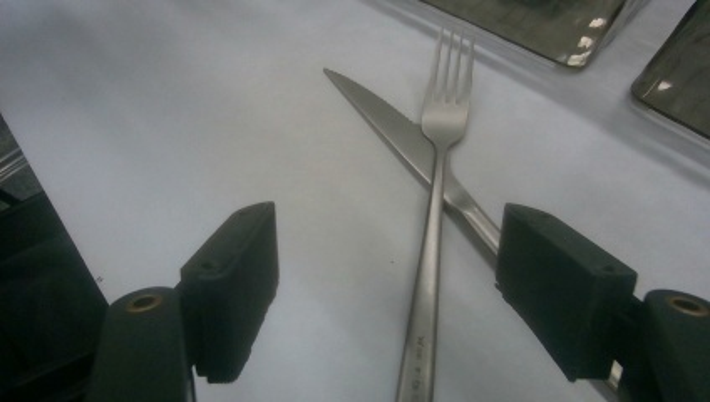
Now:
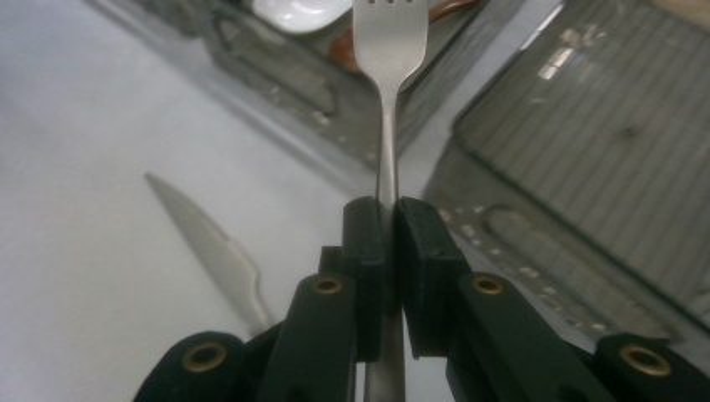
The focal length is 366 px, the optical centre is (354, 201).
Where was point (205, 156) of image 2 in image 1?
[382, 56]
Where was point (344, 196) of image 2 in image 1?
[532, 91]
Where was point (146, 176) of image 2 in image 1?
[324, 71]
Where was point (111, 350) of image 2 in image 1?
[292, 214]
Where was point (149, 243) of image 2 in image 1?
[330, 124]
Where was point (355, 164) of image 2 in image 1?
[543, 66]
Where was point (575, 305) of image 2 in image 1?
out of view
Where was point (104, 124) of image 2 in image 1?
[283, 32]
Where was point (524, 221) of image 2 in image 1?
out of view
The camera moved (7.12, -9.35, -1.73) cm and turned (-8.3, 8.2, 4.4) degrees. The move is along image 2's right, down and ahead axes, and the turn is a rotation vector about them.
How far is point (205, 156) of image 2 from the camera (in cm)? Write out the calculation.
Match in image 1: (382, 56)
Lens distortion: small
With the camera's turn undone = (382, 56) rotated by (8.3, -8.2, -4.4) degrees = (315, -10)
Shift in y = -10 - 156 = -166 px
Pixels from centre = -10 - 201 = -211 px
Depth = (focal length · move down - pixels from centre · move ahead) / shift = (366 · (-9.35) - (-211) · (-1.73)) / (-166) = (-3422.1 - 365.03) / (-166) = -3787.13 / (-166) = 22.8 cm
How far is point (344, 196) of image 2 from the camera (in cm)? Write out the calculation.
Match in image 1: (532, 91)
Lens distortion: small
With the camera's turn undone = (532, 91) rotated by (8.3, -8.2, -4.4) degrees = (468, 27)
Shift in y = 27 - 196 = -169 px
Pixels from centre = 27 - 201 = -174 px
Depth = (focal length · move down - pixels from centre · move ahead) / shift = (366 · (-9.35) - (-174) · (-1.73)) / (-169) = (-3422.1 - 301.02) / (-169) = -3723.12 / (-169) = 22.0 cm
